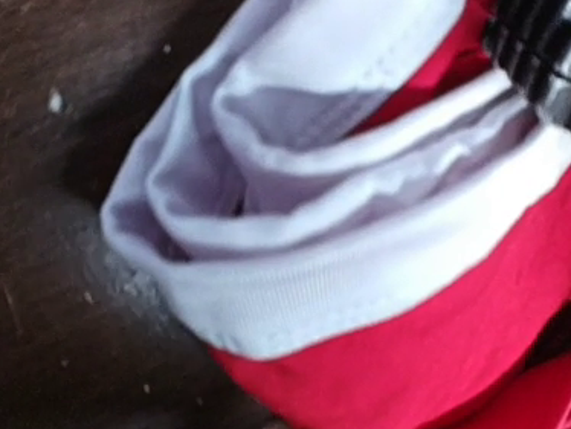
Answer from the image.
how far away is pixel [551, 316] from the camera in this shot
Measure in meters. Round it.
Roughly 0.13 meters.
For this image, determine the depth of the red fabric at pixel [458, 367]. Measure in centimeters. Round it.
Somewhere near 10 centimeters.
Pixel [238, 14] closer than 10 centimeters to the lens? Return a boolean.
true
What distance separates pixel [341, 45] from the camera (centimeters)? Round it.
About 7 centimeters.
